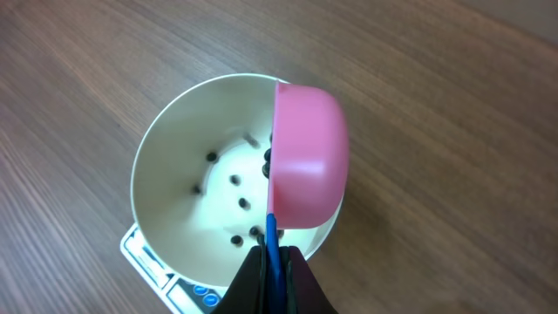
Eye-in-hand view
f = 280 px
Relative to where the gripper currently aims, the white scale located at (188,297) lies 86 mm left and 169 mm down.
